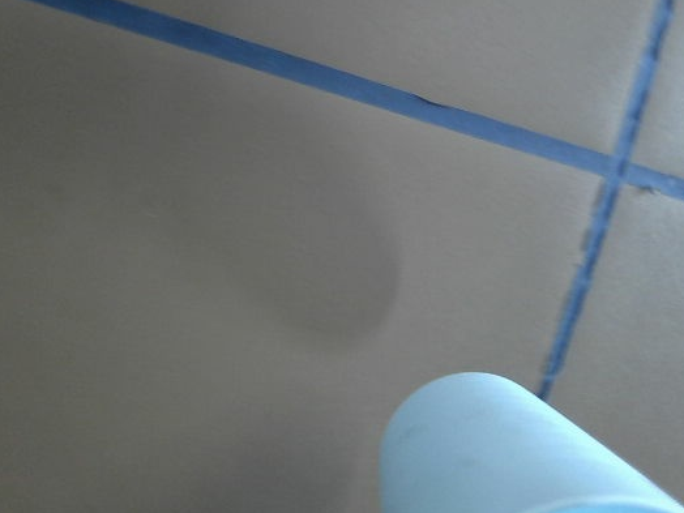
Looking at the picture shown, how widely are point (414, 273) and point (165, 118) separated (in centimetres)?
11.6

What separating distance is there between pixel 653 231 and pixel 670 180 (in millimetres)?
24

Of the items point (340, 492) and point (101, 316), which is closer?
point (101, 316)

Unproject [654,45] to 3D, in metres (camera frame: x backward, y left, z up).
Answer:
(-0.256, -0.134, 0.091)

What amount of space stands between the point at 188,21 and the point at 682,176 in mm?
219

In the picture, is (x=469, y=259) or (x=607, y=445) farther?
(x=607, y=445)

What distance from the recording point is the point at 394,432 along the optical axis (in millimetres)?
187

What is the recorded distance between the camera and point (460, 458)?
0.496 feet

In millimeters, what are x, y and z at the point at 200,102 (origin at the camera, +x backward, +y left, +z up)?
(-228, 53, 58)

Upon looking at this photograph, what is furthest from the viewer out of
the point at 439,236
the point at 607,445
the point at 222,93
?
the point at 607,445

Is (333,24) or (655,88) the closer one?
(333,24)

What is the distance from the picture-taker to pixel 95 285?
0.231 m

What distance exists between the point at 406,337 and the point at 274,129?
0.101m

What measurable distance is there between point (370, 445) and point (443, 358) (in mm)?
48

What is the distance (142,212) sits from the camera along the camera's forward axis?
9.07 inches

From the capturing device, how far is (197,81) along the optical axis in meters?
0.227

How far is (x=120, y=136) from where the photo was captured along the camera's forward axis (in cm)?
22.5

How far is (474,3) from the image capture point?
0.788 feet

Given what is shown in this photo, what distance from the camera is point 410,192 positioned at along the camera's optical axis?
0.247 metres

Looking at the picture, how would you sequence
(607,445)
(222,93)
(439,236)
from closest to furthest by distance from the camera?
(222,93), (439,236), (607,445)

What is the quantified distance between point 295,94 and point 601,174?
0.135 m

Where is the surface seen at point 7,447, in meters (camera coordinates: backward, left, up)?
(-0.234, 0.128, -0.073)

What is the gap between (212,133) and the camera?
0.230m
